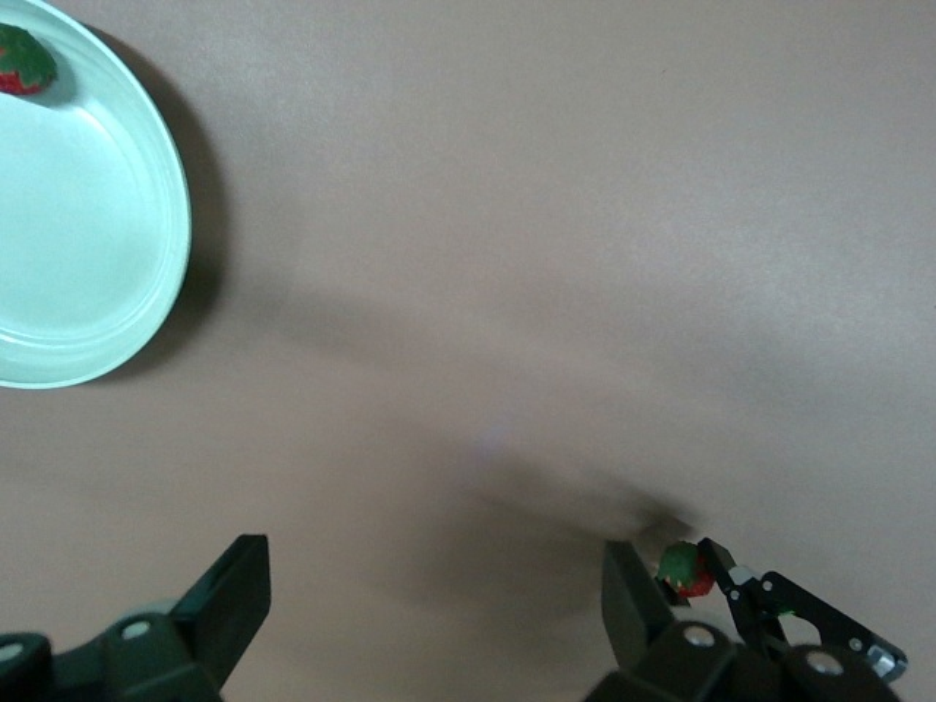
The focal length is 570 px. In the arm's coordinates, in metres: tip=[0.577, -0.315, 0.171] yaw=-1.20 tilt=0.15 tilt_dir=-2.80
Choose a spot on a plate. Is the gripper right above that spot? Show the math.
Plate: pixel (88, 249)
Spot straight below the gripper: (456, 393)
Offset right in the image: about -0.200 m
Offset up in the image: about 0.088 m
Image right, in the arm's axes = (cos(yaw), sin(yaw)) = (cos(-1.20), sin(-1.20)) = (0.362, -0.932)
Image up, in the arm's axes = (-sin(yaw), cos(yaw)) = (0.932, 0.362)
Move = offset right * image right + offset up * image up = -0.200 * (0.362, -0.932) + 0.088 * (0.932, 0.362) = (0.010, 0.218) m
Target = tip + move = (0.577, -0.315) + (0.010, 0.218) = (0.587, -0.097) m
Length of the move = sqrt(0.010^2 + 0.218^2) = 0.218 m
Lined up (within 0.02 m)? 0.218 >= 0.02, so no
